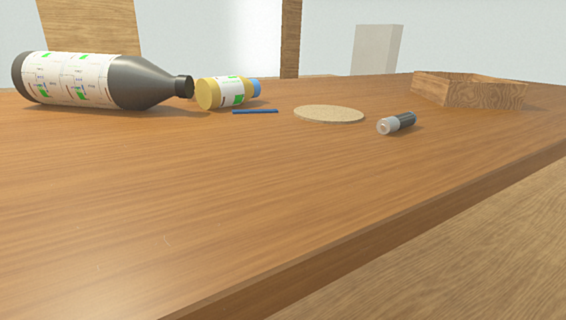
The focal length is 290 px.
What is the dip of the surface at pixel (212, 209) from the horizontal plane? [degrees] Approx. 0°.
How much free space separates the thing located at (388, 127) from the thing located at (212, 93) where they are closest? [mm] Approx. 196 millimetres.
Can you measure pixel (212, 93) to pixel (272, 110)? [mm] Approx. 85 millimetres.
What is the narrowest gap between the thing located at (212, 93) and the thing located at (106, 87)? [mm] Approx. 13 millimetres.
